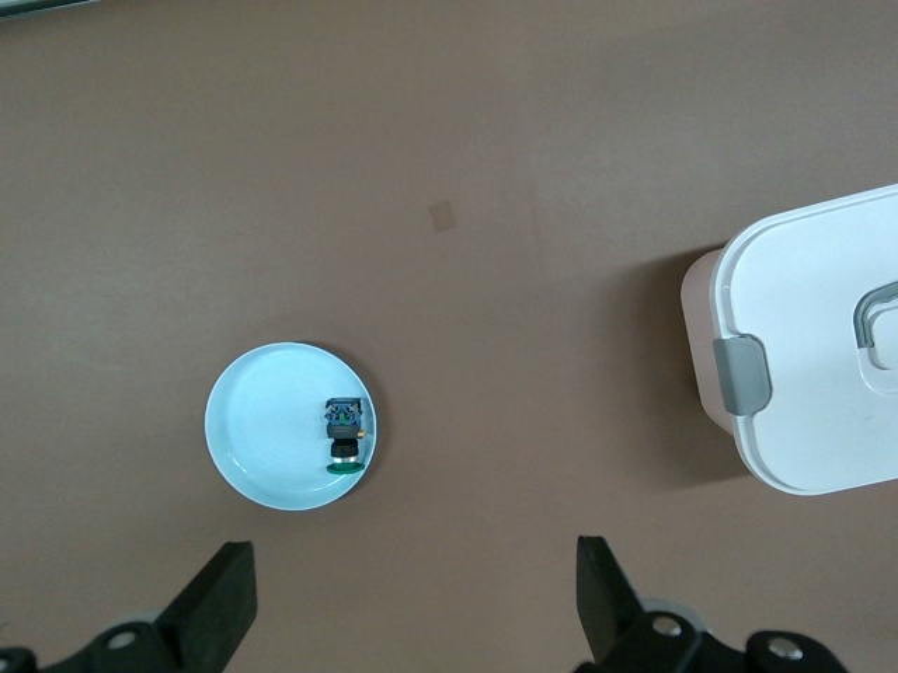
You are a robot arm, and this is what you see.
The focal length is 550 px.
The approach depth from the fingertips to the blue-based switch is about 398 mm.
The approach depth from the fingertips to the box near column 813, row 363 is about 269 mm.
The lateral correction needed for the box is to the right.
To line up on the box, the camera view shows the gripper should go up.
